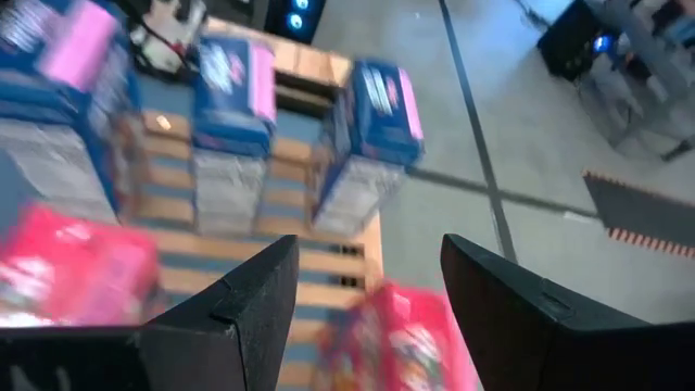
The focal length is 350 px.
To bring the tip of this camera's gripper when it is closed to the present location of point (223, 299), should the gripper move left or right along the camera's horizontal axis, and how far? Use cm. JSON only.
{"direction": "left", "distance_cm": 3.3}

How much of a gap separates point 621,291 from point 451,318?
2.22 m

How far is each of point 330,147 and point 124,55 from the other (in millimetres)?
136

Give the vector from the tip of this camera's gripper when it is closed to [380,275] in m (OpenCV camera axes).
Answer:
(0.019, 0.049, 0.186)

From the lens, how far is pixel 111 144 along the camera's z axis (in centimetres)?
19.8

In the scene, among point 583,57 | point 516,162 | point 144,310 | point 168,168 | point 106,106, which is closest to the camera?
point 144,310

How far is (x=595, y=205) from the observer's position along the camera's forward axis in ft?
7.06

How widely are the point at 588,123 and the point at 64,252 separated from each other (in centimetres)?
328.9

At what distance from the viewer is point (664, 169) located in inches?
105.31

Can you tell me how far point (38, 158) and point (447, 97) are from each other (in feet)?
7.61

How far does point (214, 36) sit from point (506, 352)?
0.673 ft

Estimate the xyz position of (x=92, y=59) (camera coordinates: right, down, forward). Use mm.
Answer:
(-119, -64, 166)

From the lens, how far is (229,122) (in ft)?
0.57

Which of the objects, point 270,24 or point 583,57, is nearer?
point 270,24

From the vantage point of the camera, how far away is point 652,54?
2625 mm

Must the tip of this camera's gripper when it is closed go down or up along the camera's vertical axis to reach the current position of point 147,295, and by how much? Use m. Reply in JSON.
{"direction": "down", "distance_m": 0.021}

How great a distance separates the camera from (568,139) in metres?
2.47

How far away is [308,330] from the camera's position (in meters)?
0.25

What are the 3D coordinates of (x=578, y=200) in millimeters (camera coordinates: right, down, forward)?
(1414, 38, 2125)

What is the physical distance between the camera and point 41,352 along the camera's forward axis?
0.04 metres

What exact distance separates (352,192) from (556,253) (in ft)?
6.37

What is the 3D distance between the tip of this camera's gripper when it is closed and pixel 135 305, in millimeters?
90

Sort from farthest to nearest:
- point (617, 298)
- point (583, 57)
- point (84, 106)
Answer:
point (583, 57) → point (617, 298) → point (84, 106)

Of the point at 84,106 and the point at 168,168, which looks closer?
the point at 84,106

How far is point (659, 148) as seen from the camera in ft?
9.31

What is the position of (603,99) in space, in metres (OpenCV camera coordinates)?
(2.215, -0.812, 3.001)

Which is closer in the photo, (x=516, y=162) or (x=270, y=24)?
(x=270, y=24)
